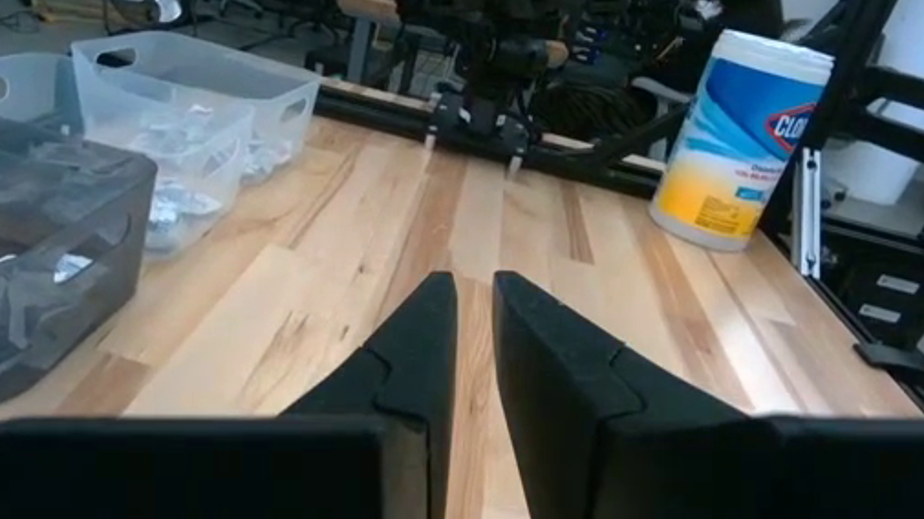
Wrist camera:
### Can you tell me the distance from the gripper's fingers to the dark bin at pixel [35, 192]?
(1) 132 mm
(2) 357 mm
(3) 80 mm
(4) 217 mm
2

